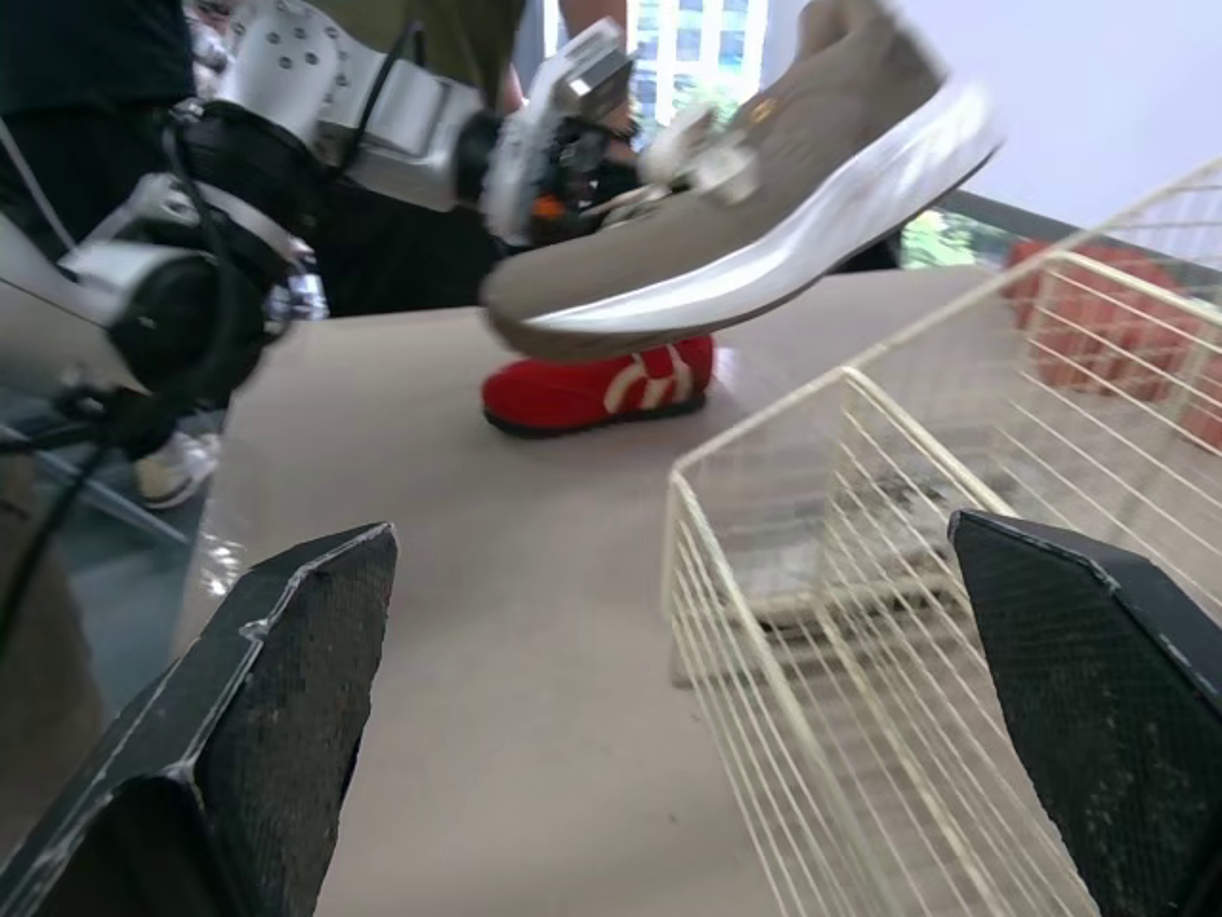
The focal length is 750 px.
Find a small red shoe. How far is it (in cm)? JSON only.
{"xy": [537, 400], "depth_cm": 45.9}
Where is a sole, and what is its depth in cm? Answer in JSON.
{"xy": [697, 402], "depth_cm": 48.6}
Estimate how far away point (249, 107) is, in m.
0.327
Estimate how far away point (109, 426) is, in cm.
30.0
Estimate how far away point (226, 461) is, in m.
0.441
